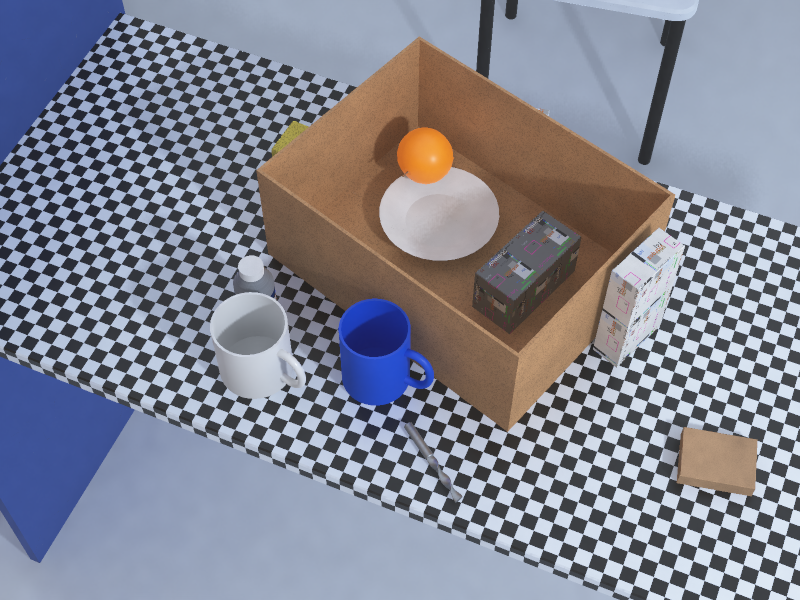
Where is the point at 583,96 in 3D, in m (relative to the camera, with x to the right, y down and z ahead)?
(0.427, -0.473, 2.937)

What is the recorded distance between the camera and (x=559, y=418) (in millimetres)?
1519

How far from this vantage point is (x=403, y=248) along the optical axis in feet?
5.347

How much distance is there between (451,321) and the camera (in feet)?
4.663

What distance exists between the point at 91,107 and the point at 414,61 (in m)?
0.481

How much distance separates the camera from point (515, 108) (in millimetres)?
1593

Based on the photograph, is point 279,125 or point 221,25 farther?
point 221,25

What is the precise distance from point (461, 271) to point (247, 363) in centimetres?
32.8

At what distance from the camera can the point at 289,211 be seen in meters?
1.526

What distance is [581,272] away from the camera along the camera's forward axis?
64.39 inches

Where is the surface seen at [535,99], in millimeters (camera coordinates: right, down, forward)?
(315, -466, 2931)

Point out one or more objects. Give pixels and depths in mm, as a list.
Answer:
- mug (254, 334): 1575 mm

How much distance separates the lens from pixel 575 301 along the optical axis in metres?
1.417

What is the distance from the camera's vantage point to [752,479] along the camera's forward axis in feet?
4.760

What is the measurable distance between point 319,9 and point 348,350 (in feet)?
5.994

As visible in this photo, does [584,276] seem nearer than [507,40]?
Yes

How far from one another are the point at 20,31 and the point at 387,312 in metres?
0.640

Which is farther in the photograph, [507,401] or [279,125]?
[279,125]
